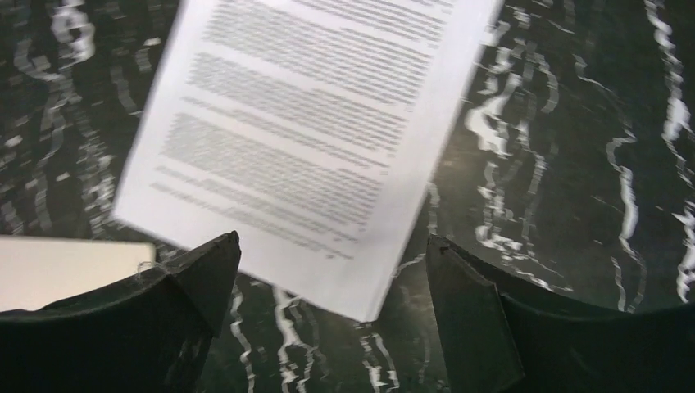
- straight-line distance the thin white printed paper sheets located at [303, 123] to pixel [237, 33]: 8.3 centimetres
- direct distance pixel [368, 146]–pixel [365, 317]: 12.4 centimetres
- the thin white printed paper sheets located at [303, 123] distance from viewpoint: 25.8 centimetres
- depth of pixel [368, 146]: 25.5 centimetres
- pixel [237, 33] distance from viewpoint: 26.0 centimetres
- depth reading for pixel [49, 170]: 27.4 centimetres
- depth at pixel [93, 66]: 26.8 centimetres
